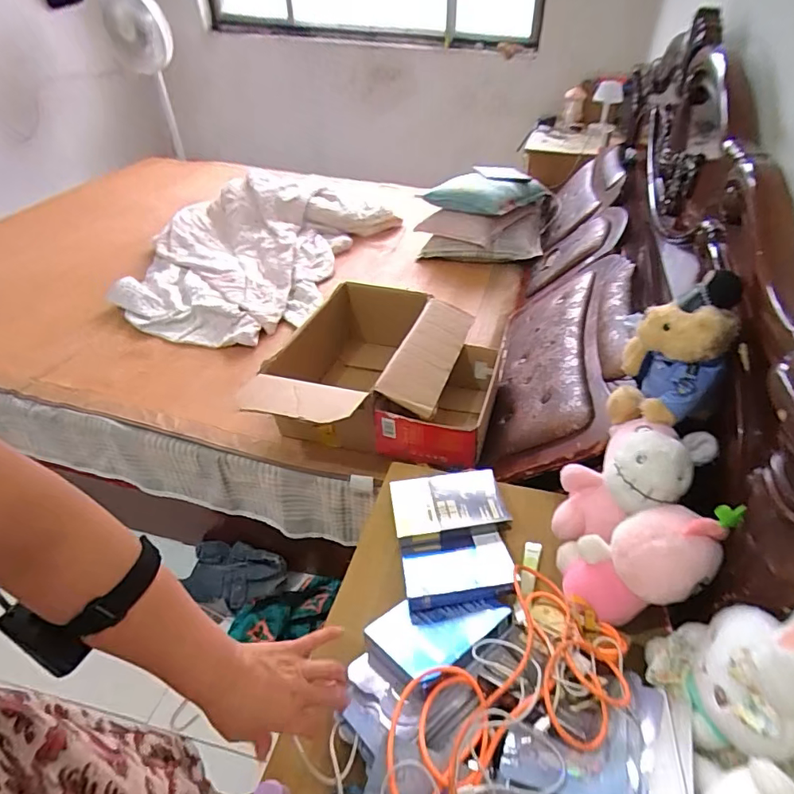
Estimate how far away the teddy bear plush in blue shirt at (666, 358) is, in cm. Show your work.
Endpoints: (711, 271), (650, 422)
Actual size ≈ 23.7 cm
Size in pixels = √((711 - 650)² + (422 - 271)²) = 163 px
Focal length ≈ 480 px
Depth = focal length · actual size / size in pixels = 480 · 23.7 / 163 = 69.8 cm
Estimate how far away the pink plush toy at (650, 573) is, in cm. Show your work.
Endpoints: (562, 587), (744, 511)
Actual size ≈ 24.7 cm
Size in pixels = √((744 - 562)² + (587 - 511)²) = 197 px
Depth = focal length · actual size / size in pixels = 480 · 24.7 / 197 = 60.2 cm
